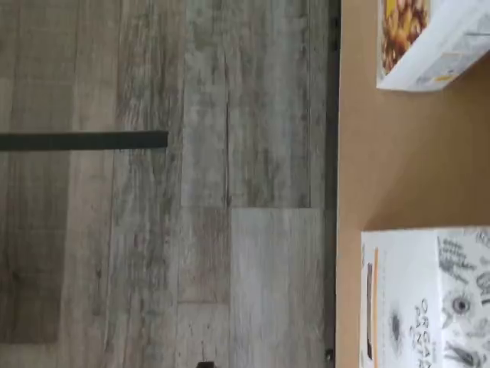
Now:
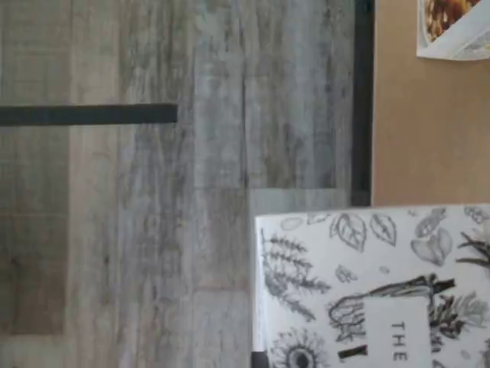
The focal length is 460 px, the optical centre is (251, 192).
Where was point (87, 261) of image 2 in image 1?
[81, 274]
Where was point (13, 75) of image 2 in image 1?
[21, 105]
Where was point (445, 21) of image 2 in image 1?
[394, 56]
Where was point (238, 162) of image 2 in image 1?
[221, 184]
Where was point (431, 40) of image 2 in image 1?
[385, 73]
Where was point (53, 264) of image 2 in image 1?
[50, 276]
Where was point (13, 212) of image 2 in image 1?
[16, 229]
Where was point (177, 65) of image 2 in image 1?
[168, 97]
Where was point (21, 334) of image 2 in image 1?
[18, 342]
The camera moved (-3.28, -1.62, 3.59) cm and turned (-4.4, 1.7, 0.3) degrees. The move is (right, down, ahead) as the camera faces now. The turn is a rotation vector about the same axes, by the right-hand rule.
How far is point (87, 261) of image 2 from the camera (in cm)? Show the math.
Same point in image 1: (81, 274)
Lens distortion: small
With the camera's turn undone = (81, 274) rotated by (4.4, -1.7, -0.3) degrees = (68, 240)
Shift in y = 240 - 261 = -21 px
Pixels from centre = 240 - 192 = 48 px
Depth = (focal length · move down - pixels from centre · move ahead) / shift = (460 · (-1.62) - 48 · 3.59) / (-21) = (-745.2 - 172.32) / (-21) = -917.52 / (-21) = 43.7 cm
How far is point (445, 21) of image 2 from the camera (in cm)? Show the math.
Same point in image 1: (394, 56)
Lens distortion: small
With the camera's turn undone = (394, 56) rotated by (4.4, -1.7, -0.3) degrees = (382, 17)
Shift in x = 382 - 445 = -63 px
Pixels from centre = 382 - 251 = 131 px
Depth = (focal length · move right - pixels from centre · move ahead) / shift = (460 · (-3.28) - 131 · 3.59) / (-63) = (-1508.8 - 470.29) / (-63) = -1979.09 / (-63) = 31.4 cm
